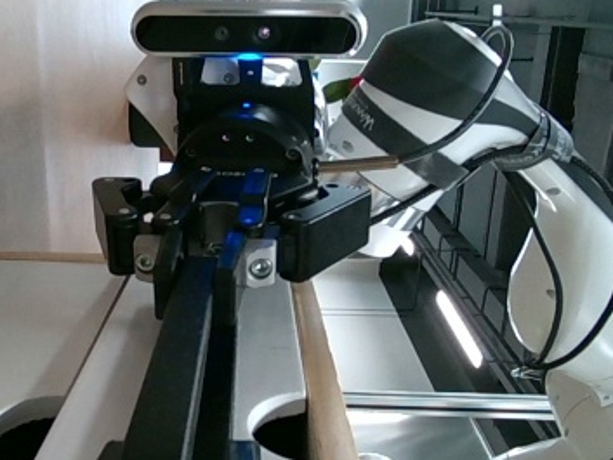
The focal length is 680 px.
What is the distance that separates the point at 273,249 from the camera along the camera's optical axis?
0.874ft

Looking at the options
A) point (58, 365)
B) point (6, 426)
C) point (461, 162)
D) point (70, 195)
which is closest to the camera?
point (6, 426)

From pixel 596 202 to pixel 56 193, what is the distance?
1.496 feet

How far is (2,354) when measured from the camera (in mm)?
255

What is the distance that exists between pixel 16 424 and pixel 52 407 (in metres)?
0.014

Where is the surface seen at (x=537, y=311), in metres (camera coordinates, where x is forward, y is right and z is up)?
(0.560, 0.182, -0.065)

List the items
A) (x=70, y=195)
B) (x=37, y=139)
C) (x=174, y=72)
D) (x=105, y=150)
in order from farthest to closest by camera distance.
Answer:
(x=105, y=150), (x=70, y=195), (x=37, y=139), (x=174, y=72)

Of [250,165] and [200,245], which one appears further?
[250,165]

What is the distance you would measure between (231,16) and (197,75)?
0.035 m

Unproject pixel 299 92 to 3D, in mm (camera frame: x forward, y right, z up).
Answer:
(322, -4, 65)

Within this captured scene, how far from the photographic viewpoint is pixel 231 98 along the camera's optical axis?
1.035 ft

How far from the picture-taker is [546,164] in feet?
1.692

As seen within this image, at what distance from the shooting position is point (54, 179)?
23.70 inches

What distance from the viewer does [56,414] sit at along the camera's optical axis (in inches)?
9.16

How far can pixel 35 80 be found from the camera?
540 millimetres

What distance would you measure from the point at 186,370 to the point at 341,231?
136mm

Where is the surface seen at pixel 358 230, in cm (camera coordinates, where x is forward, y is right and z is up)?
(30.9, 2.3, 0.0)

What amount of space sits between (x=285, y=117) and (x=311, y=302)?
0.289 ft

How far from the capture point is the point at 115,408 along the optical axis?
0.223 meters

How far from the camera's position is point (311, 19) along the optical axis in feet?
0.954

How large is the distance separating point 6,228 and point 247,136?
10.62 inches

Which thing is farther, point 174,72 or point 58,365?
point 174,72

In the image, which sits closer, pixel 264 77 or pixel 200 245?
pixel 200 245
